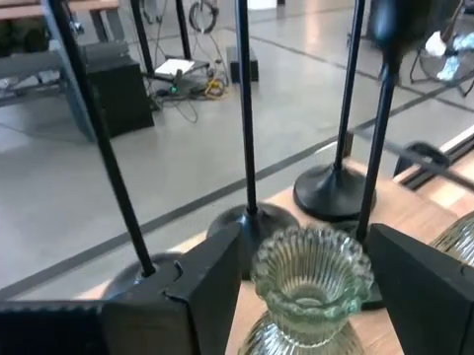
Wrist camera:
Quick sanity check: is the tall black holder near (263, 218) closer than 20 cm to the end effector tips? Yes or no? Yes
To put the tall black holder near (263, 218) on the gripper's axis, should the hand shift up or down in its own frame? Down
